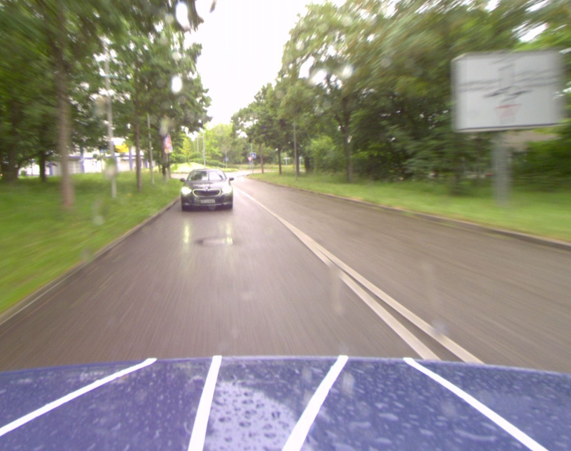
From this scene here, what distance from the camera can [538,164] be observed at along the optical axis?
22850mm

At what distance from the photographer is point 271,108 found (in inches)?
1413

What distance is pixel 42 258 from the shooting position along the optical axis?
6069mm

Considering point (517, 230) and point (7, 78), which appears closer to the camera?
point (517, 230)

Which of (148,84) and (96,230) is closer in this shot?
(96,230)

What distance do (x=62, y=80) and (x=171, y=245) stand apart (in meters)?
5.20

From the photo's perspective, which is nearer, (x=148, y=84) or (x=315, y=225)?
(x=315, y=225)

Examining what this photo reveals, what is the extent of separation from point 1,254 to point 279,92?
21.6m

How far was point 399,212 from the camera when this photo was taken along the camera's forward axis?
12.2 metres

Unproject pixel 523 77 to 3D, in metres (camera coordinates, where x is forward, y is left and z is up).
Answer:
(10.47, -6.00, 3.89)

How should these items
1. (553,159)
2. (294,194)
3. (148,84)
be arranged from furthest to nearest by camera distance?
(553,159) → (294,194) → (148,84)

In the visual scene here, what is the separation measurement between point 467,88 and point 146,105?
16.8m

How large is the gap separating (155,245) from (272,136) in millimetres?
31715

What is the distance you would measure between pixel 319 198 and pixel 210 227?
8500 mm

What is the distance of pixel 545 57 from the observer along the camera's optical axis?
10.5 meters

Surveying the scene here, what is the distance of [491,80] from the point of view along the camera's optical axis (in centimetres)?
1042

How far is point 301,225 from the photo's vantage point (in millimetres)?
10074

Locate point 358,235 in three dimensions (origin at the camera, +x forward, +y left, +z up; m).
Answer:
(8.74, -1.48, -0.17)

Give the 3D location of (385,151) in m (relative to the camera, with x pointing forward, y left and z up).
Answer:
(37.05, -9.00, 7.19)

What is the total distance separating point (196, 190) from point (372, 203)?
6.35 m

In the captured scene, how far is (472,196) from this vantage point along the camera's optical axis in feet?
49.7

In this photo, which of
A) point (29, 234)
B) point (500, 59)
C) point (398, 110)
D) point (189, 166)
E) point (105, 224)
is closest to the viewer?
point (29, 234)

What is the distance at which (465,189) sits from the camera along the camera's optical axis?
14.8 metres
